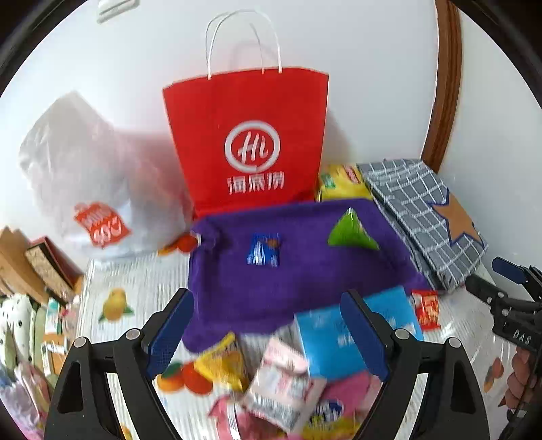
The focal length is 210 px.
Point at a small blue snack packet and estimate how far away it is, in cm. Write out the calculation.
Location: (264, 251)
Edges: (251, 247), (278, 250)
Apparent span = sqrt((278 - 251)^2 + (250 - 247)^2) = 27 px
Physical span ≈ 4.4 cm
Distance from the camera = focal length * physical span / apparent span = 210 * 4.4 / 27 = 34.2 cm
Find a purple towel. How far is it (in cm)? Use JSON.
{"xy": [240, 297], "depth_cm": 29.3}
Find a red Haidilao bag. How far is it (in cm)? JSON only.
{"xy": [247, 130], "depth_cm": 27.1}
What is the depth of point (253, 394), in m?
0.170
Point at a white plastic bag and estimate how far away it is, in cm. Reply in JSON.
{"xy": [108, 200], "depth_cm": 23.3}
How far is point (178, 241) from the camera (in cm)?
37.7
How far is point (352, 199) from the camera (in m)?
0.392
